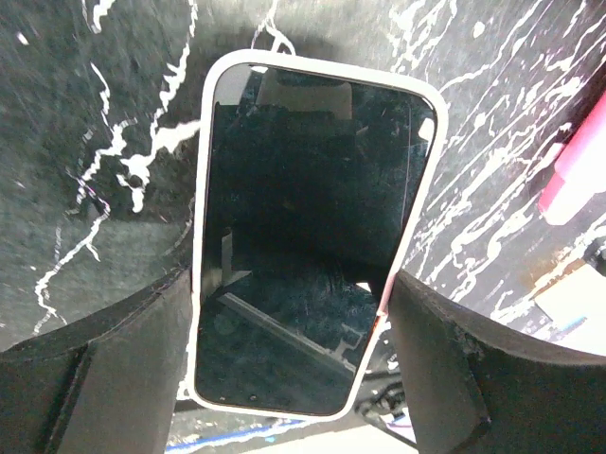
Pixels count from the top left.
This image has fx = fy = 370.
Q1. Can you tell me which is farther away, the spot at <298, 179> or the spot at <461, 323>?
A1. the spot at <298, 179>

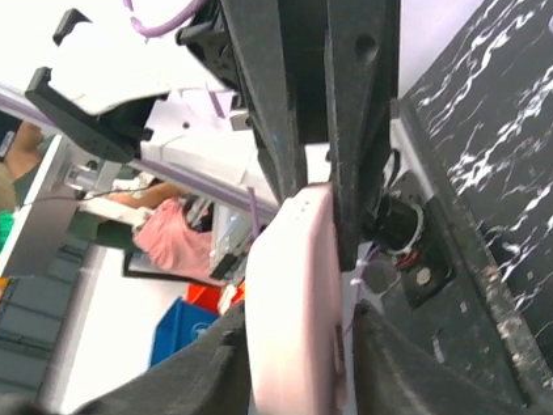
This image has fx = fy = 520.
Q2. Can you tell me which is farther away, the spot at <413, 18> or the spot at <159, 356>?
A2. the spot at <159, 356>

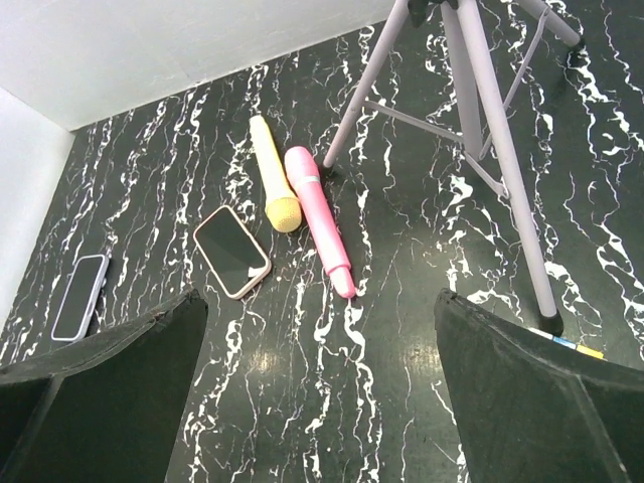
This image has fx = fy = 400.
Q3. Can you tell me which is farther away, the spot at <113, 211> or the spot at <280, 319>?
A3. the spot at <113, 211>

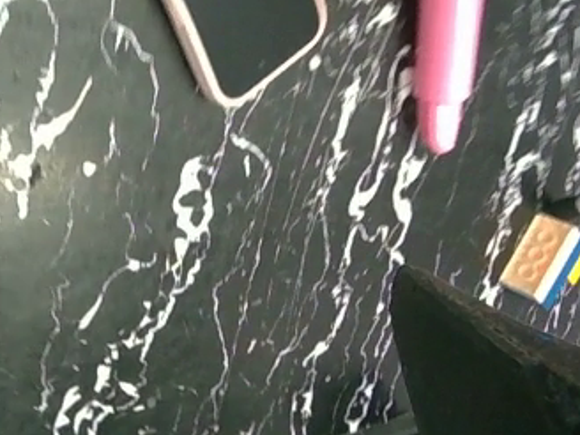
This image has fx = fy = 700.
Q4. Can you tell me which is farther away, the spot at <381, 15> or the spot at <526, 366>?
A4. the spot at <381, 15>

